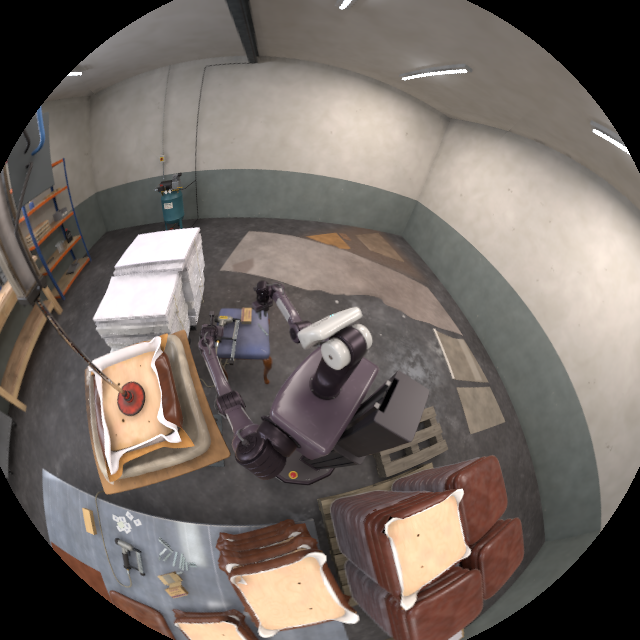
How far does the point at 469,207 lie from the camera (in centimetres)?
240.9

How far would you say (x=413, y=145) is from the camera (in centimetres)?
262.6

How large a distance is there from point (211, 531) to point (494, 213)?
164.15 inches

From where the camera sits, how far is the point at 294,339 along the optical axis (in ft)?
2.992

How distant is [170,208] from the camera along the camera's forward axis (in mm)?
2293

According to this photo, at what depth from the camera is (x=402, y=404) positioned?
14.55 inches

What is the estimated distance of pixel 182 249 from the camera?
1.159 m

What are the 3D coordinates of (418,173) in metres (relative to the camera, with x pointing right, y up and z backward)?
(1.889, 2.810, -3.083)

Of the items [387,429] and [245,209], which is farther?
[245,209]

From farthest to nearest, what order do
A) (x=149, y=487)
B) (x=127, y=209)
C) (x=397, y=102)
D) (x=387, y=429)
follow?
(x=127, y=209)
(x=397, y=102)
(x=149, y=487)
(x=387, y=429)

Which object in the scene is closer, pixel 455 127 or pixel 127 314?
pixel 127 314

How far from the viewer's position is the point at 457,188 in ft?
8.323

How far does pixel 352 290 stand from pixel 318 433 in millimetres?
2201

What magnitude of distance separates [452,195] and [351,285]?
8.289ft

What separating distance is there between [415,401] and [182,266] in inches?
53.98

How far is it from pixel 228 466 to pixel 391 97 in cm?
494.0

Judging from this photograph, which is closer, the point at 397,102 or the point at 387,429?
the point at 387,429

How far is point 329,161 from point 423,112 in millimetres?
2047

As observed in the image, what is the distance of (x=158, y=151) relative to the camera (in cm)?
188.7

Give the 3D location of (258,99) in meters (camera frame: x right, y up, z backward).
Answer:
(-0.888, 3.184, -1.770)

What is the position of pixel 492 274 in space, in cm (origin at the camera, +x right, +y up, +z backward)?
(240.4, 63.4, -222.4)

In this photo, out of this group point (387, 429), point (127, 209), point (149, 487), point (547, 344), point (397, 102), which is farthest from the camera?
point (127, 209)

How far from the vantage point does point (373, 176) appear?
10.189 ft
